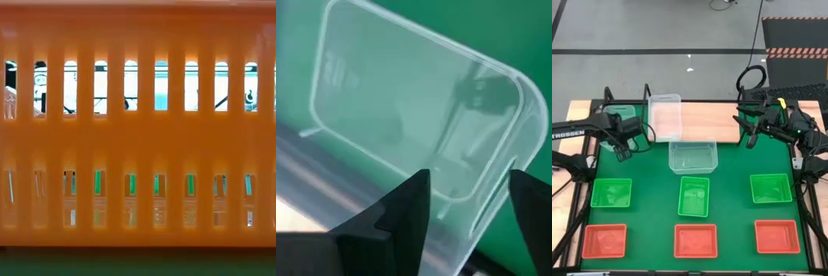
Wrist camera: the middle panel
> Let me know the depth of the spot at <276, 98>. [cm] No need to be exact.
26 cm
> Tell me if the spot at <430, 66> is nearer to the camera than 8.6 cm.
no
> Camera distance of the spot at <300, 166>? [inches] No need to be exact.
11 in
